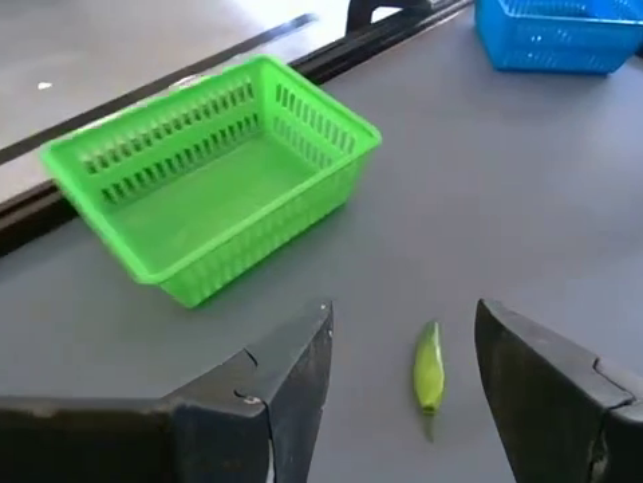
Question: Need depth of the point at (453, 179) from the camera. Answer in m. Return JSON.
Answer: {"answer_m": 0.31}

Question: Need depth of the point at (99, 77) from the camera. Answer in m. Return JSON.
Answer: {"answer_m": 1.81}

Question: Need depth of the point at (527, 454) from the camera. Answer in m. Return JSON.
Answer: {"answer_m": 0.07}

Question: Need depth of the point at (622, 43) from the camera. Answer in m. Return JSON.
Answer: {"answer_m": 0.37}

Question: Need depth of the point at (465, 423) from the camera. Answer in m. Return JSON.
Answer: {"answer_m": 0.21}

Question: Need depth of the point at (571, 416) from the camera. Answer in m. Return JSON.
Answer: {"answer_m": 0.06}

